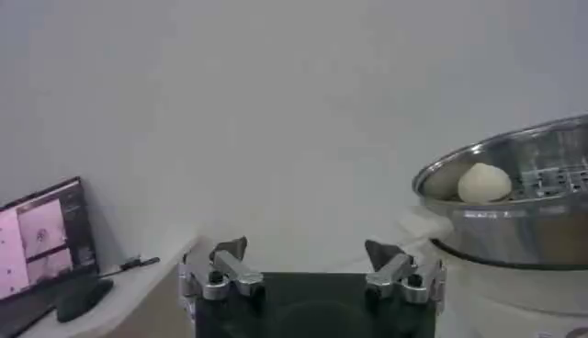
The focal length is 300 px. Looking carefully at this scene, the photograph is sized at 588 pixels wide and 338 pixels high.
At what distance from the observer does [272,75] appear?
2.360ft

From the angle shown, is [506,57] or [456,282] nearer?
[456,282]

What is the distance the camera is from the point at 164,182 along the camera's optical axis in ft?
2.560

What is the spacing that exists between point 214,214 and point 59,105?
1.618ft

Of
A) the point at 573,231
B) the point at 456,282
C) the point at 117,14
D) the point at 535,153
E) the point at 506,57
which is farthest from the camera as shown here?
the point at 117,14

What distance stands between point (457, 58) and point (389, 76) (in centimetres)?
15.0

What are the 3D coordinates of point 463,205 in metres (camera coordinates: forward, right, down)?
(0.332, 0.189, 0.039)

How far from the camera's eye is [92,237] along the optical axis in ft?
2.511

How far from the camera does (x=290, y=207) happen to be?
2.494 ft

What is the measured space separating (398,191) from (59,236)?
2.838ft

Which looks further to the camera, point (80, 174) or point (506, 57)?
point (80, 174)

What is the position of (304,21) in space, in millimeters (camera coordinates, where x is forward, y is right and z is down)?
(691, 29, -339)

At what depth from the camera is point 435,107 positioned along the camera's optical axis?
0.688 m

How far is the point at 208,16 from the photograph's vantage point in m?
0.715

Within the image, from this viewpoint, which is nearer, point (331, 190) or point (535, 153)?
point (535, 153)

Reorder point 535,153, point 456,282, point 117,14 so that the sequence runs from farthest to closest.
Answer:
point 117,14, point 535,153, point 456,282

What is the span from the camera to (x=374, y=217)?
744 millimetres

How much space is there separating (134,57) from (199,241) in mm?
490

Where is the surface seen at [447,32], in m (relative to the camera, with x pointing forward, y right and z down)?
(0.653, 0.339, -0.297)

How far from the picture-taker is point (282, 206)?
761 mm

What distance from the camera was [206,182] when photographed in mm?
771

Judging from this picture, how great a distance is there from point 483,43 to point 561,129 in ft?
0.937

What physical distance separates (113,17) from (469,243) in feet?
2.891
